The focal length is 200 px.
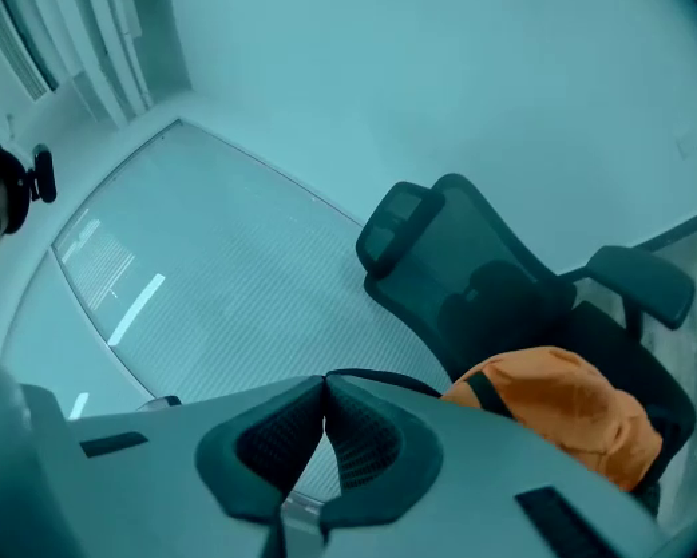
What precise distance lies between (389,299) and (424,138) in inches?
22.68

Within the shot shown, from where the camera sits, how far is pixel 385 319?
33.74 inches

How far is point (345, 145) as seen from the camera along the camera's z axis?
2.279 ft

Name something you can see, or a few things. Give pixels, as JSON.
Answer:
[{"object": "thin dark strap", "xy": [384, 379]}]

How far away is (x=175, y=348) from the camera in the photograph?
575mm

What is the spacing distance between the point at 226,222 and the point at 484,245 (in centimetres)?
98.4

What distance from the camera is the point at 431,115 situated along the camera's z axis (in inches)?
19.67

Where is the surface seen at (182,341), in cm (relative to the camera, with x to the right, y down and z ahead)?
(-61.0, 24.1, 59.1)

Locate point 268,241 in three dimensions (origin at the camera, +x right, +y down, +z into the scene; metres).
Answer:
(-0.338, -0.159, 0.801)

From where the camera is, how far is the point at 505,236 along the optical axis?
527mm

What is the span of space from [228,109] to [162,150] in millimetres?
473

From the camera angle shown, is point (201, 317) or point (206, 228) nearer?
point (201, 317)

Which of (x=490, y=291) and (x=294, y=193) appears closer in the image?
(x=490, y=291)

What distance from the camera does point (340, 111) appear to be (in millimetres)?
608

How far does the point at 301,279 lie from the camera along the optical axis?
2.624 ft

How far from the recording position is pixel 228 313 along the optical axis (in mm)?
675

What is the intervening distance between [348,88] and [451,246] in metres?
0.643

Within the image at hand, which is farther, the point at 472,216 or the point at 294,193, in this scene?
the point at 294,193
